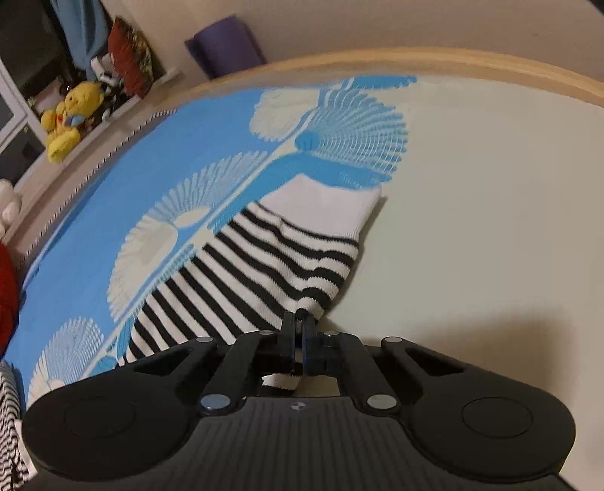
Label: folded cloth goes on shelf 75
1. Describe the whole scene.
A black gripper reaches over a pale surface with a wooden edge, partly covered by a blue cloth with white fan-like patterns. A piece of black and white striped fabric lies in the middle. In the background there are yellow plush toys, a dark red patterned cushion and a purple rolled item.
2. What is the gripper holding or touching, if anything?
Its tips are at the black and white striped fabric and appear to be pinching it.
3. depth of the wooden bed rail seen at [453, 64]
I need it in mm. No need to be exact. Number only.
267
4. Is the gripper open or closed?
Closed, or nearly so.
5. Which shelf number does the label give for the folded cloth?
The label says the folded cloth goes on shelf 75.
